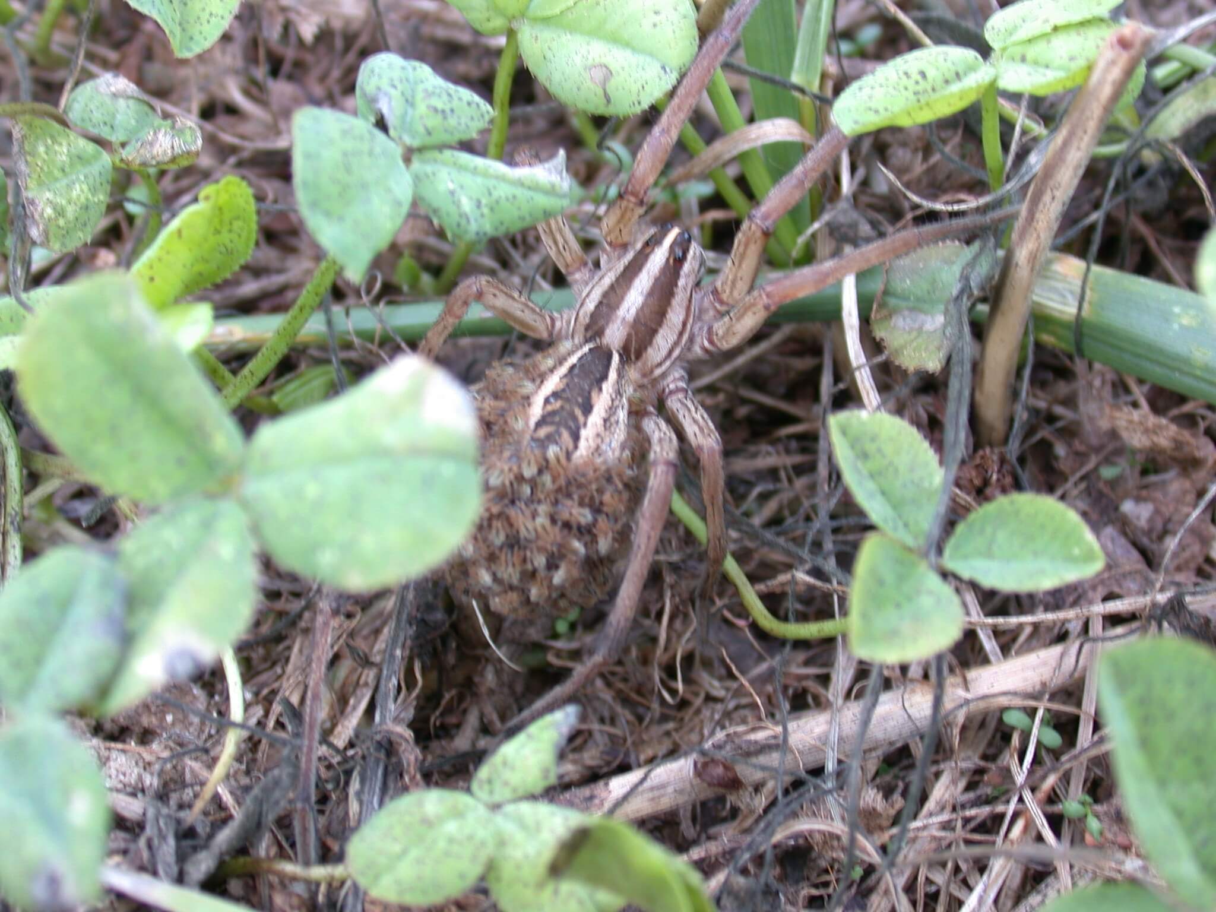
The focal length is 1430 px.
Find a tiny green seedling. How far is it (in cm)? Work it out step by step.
Location: (969, 552)
Opposite edges: (841, 474), (1081, 579)
Apparent span = sqrt((1081 - 841)^2 + (579 - 474)^2) = 262 px
True span ≈ 1.4 cm
Distance from the camera = focal length * true span / apparent span = 1430 * 1.4 / 262 = 7.6 cm
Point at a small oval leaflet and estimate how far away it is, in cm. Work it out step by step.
Location: (914, 90)
Opposite edges: (832, 116), (991, 66)
Apparent span = sqrt((991 - 832)^2 + (116 - 66)^2) = 167 px
True span ≈ 1.0 cm
Distance from the camera = focal length * true span / apparent span = 1430 * 1.0 / 167 = 8.6 cm
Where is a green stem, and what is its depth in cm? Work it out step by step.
Location: (491, 148)
Opposite edges: (445, 292), (516, 32)
Apparent span = sqrt((516 - 445)^2 + (292 - 32)^2) = 270 px
True span ≈ 1.9 cm
Distance from the camera = focal length * true span / apparent span = 1430 * 1.9 / 270 = 10.1 cm
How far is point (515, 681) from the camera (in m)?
0.10
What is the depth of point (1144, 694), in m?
0.07
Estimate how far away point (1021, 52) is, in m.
0.09
